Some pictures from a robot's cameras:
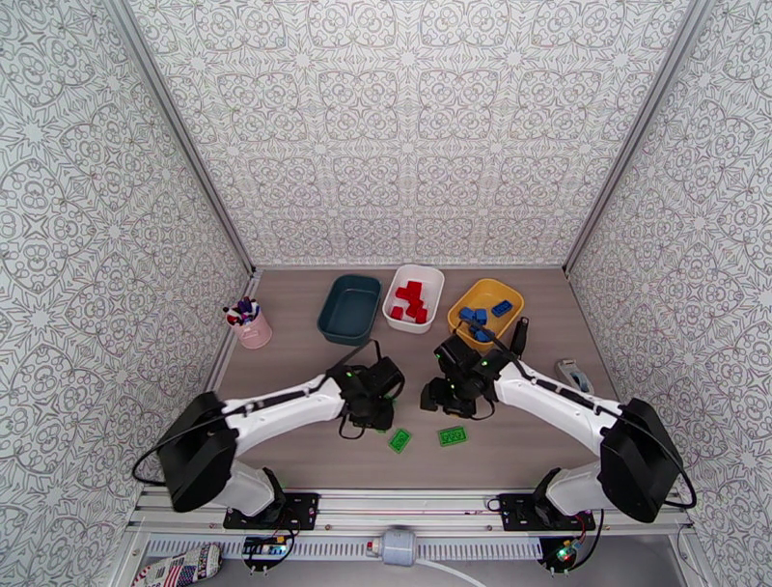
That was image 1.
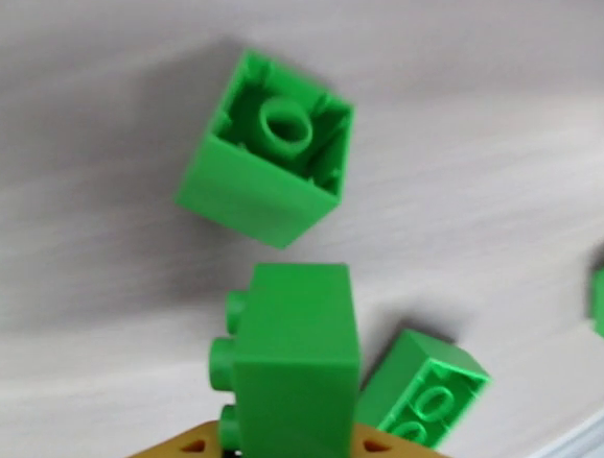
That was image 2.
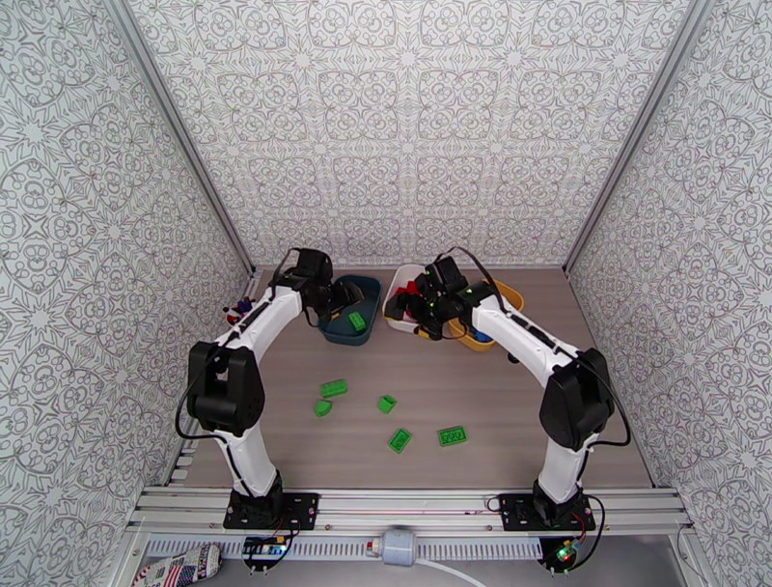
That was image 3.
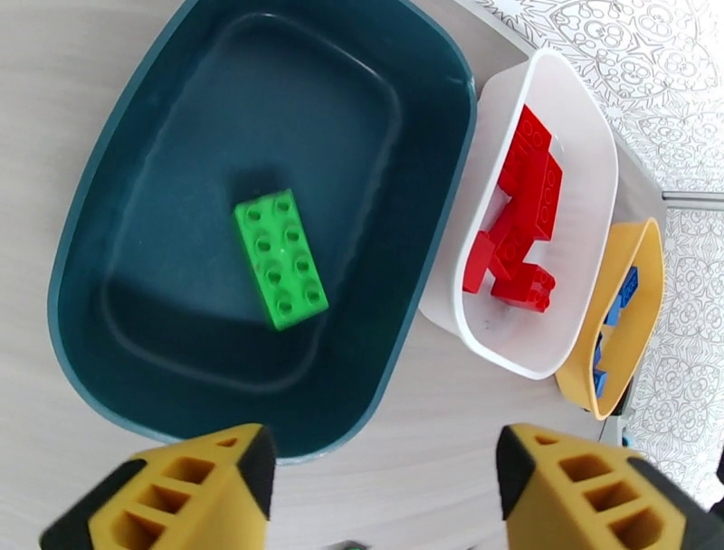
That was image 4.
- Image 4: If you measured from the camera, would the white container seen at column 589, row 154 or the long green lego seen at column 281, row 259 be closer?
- The long green lego
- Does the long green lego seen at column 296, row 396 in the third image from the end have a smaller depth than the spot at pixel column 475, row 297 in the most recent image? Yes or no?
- Yes
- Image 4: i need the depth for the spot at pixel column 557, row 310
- Around 29.9 cm
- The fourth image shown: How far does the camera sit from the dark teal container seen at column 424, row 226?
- Around 19.4 cm
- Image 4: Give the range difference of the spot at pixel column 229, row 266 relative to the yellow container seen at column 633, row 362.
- Around -19.8 cm
